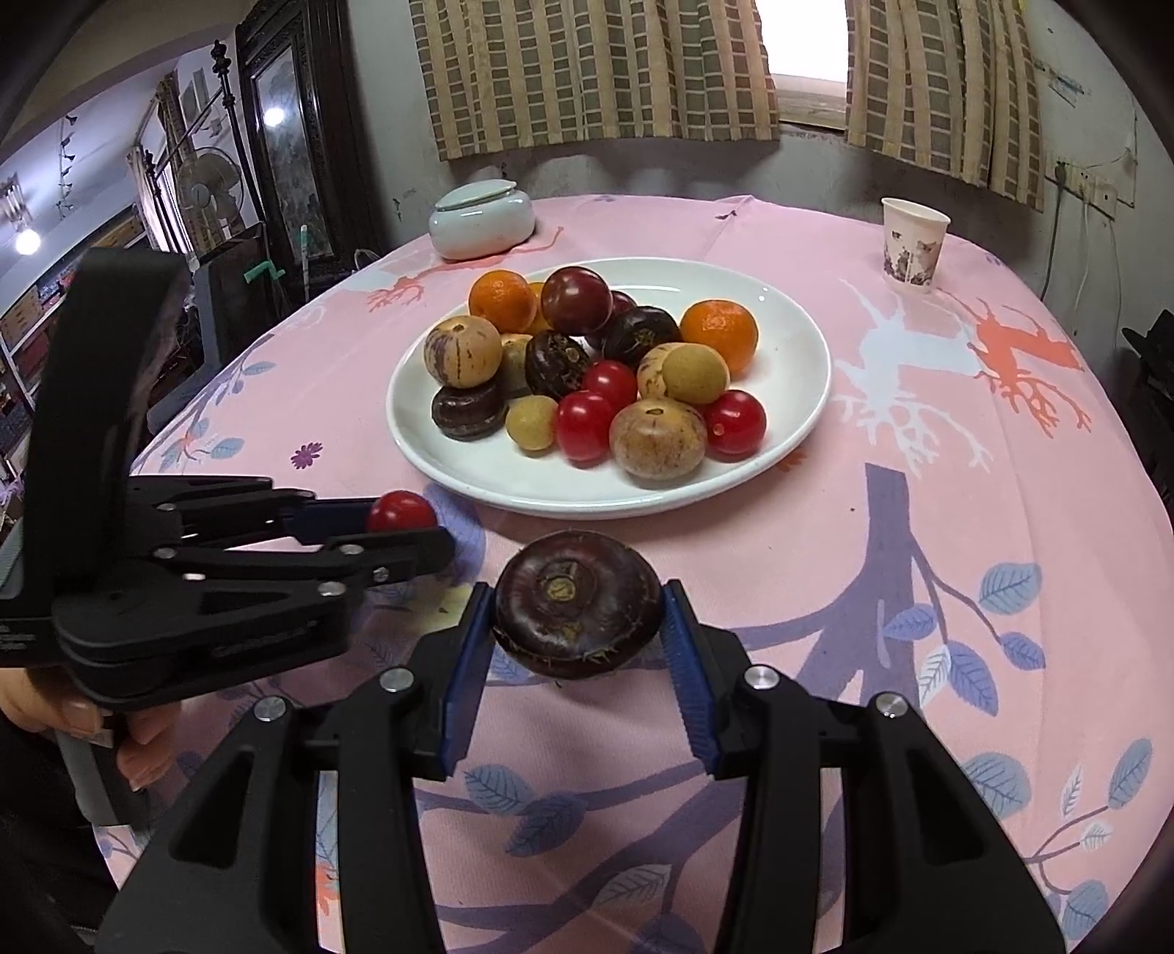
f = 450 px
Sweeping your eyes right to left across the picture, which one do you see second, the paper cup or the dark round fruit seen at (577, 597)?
The dark round fruit.

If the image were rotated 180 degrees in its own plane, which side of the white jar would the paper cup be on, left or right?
Left.

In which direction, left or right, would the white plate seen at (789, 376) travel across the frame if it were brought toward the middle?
Left.

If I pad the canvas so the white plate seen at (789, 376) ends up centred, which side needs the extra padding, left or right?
Right.

